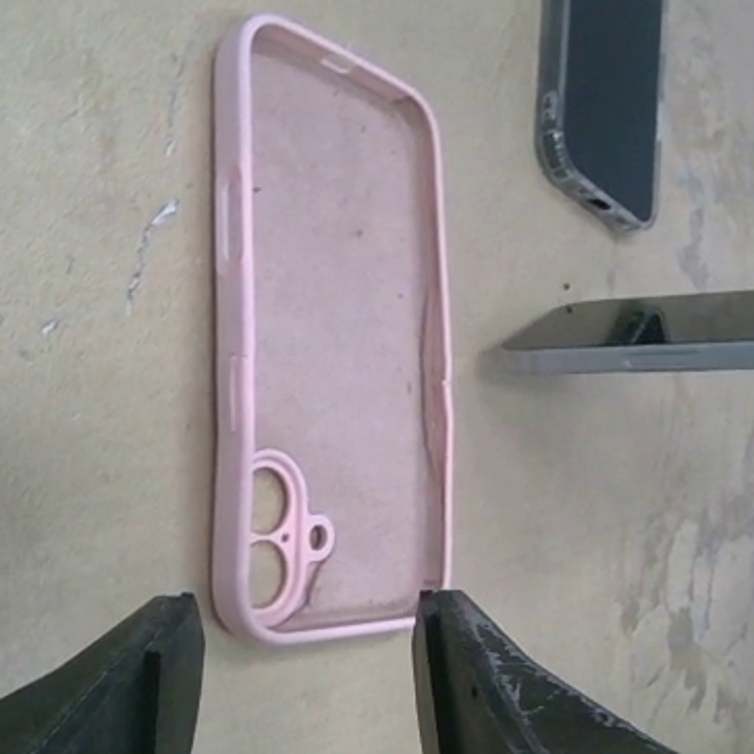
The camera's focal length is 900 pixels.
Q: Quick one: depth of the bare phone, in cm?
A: 33.3 cm
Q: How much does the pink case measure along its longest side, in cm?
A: 15.6 cm
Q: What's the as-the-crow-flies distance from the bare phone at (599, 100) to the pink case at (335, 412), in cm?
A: 18.4 cm
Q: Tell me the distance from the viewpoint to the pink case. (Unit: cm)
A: 23.6 cm
